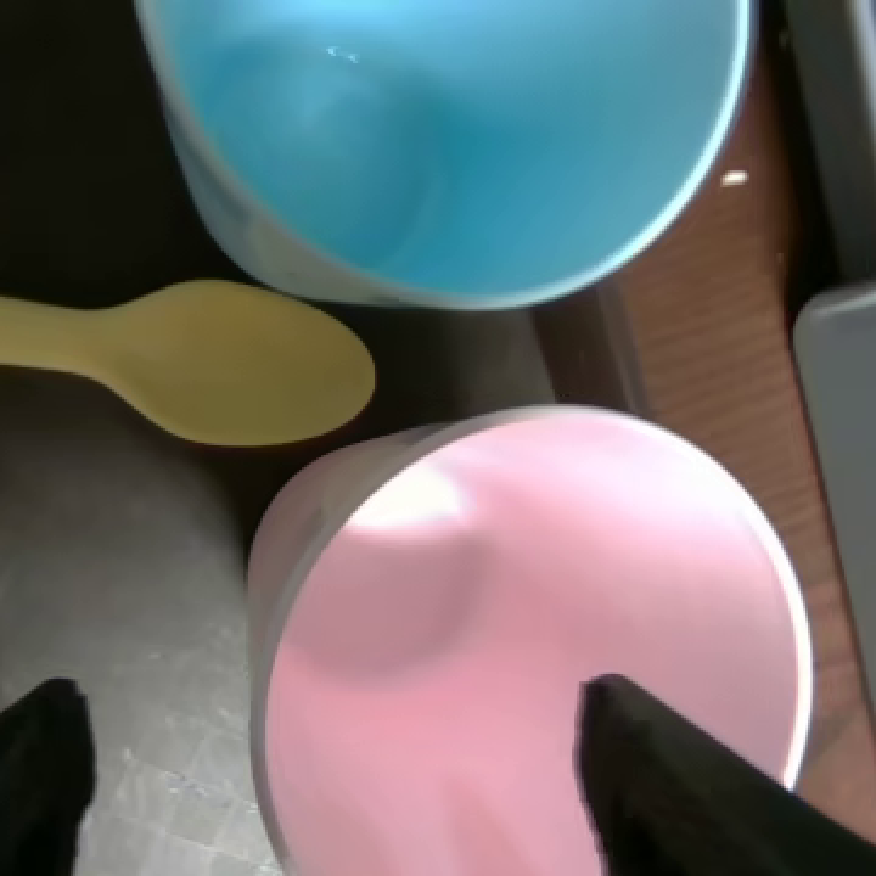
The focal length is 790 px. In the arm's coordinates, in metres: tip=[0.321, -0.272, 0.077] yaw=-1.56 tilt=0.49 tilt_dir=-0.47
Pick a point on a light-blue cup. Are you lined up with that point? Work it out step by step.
Light-blue cup: at (448, 149)
Where the gripper would land: (236, 585)
Offset right in the picture ≈ 0.040 m
Offset up in the picture ≈ 0.092 m
Picture right, in the arm's axes = (cos(yaw), sin(yaw)) = (cos(-1.56), sin(-1.56)) = (0.011, -1.000)
Picture up, in the arm's axes = (-sin(yaw), cos(yaw)) = (1.000, 0.011)
Move = offset right × picture right + offset up × picture up = 0.040 × (0.011, -1.000) + 0.092 × (1.000, 0.011) = (0.092, -0.039) m
New position = tip + move = (0.321, -0.272) + (0.092, -0.039) = (0.413, -0.311) m
Distance to move = √(0.092² + (-0.039)²) = 0.100 m
Lined up (within 0.02 m)? 0.100 ≥ 0.02, so no
